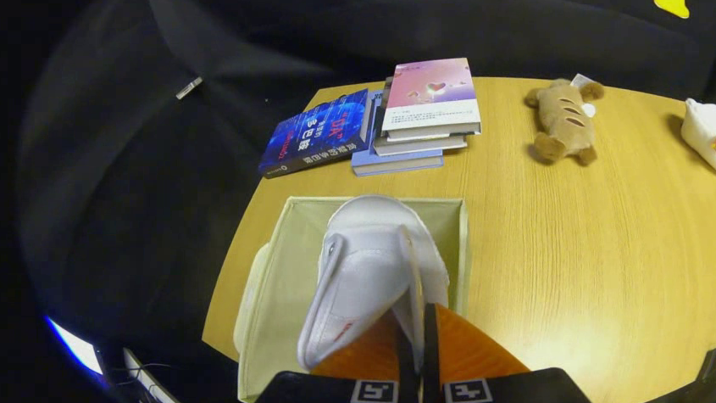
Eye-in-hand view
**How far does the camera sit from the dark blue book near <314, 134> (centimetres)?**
The z-distance from the camera to the dark blue book near <314, 134> is 55.6 cm.

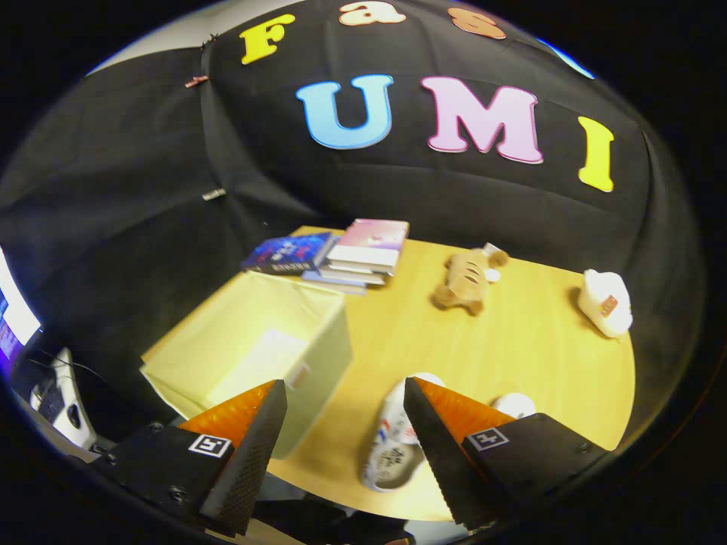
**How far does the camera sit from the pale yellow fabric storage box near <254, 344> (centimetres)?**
The z-distance from the camera to the pale yellow fabric storage box near <254, 344> is 44.8 cm.

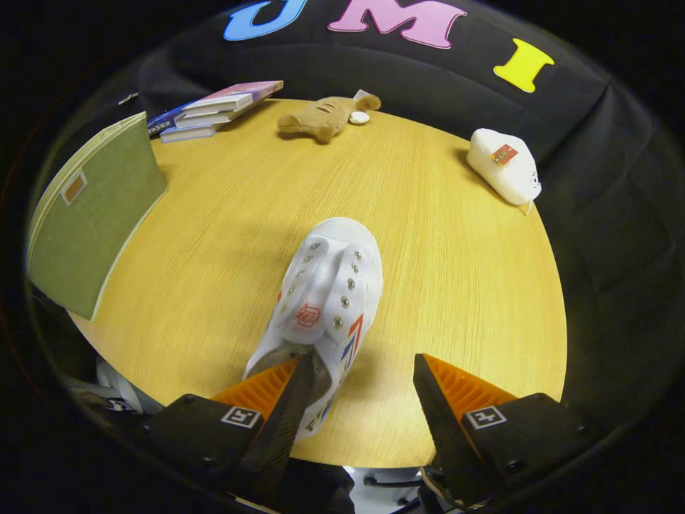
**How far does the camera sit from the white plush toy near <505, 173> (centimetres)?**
The z-distance from the camera to the white plush toy near <505, 173> is 32.1 cm.

